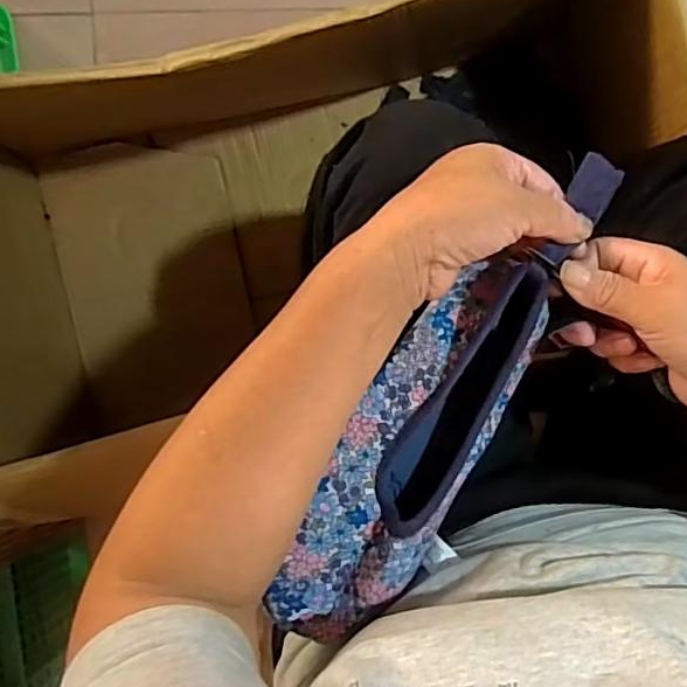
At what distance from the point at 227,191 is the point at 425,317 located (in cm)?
53.8

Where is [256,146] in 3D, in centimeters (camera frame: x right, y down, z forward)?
(-9.4, -24.0, 86.4)

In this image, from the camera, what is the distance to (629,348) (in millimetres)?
359

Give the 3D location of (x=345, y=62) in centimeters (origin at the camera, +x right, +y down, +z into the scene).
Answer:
(1.4, -33.4, 82.3)

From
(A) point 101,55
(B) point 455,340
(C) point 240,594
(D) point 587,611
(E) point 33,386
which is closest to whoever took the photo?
(D) point 587,611

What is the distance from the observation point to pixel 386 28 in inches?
31.65

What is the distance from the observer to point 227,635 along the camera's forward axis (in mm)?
323

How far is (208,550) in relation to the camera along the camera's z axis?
0.33 meters

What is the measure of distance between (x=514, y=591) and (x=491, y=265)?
0.20 m

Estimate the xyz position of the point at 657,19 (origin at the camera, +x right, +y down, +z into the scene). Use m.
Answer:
(0.281, -0.284, 0.552)

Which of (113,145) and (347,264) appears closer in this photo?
(347,264)

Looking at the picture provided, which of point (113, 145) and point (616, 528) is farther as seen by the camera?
point (113, 145)

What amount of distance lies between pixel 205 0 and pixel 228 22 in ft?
0.12

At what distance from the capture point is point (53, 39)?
91.3cm

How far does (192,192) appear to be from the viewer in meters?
0.88

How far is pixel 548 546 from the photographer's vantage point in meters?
0.37

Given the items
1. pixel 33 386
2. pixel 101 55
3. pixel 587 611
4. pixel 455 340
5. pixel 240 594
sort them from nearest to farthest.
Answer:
pixel 587 611 < pixel 240 594 < pixel 455 340 < pixel 33 386 < pixel 101 55

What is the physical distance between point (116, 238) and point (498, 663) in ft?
2.43

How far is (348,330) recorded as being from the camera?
34.4cm

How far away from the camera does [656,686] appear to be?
9.96 inches

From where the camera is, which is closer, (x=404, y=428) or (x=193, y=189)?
(x=404, y=428)

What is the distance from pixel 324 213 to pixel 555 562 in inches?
10.83

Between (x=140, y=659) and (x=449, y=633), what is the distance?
0.455 ft
